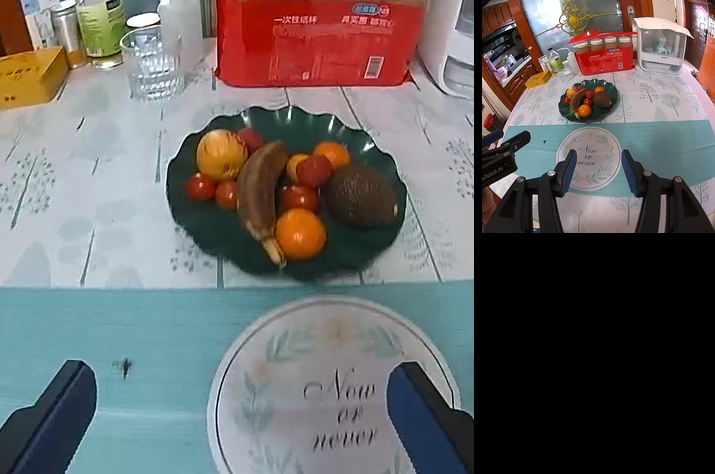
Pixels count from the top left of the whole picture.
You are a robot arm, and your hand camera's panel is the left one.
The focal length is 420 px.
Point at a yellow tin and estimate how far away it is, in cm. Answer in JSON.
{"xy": [9, 81], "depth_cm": 51.7}
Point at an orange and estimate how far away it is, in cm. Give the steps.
Position in the image: (300, 233)
Edges: (296, 208), (304, 259)
Apparent span = sqrt((304 - 296)**2 + (259 - 208)**2) = 52 px
Real span ~ 4.5 cm
Distance = focal length * real span / apparent span = 420 * 4.5 / 52 = 36.3 cm
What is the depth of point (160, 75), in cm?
52.5
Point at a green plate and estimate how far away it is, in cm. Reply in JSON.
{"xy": [348, 258], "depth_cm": 36.3}
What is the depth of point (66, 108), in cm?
54.0
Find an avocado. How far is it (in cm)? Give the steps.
Position in the image: (359, 195)
Edges: (361, 163), (361, 228)
Apparent span = 228 - 163 = 65 px
Real span ~ 6.0 cm
Distance = focal length * real span / apparent span = 420 * 6.0 / 65 = 38.8 cm
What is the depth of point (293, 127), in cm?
47.0
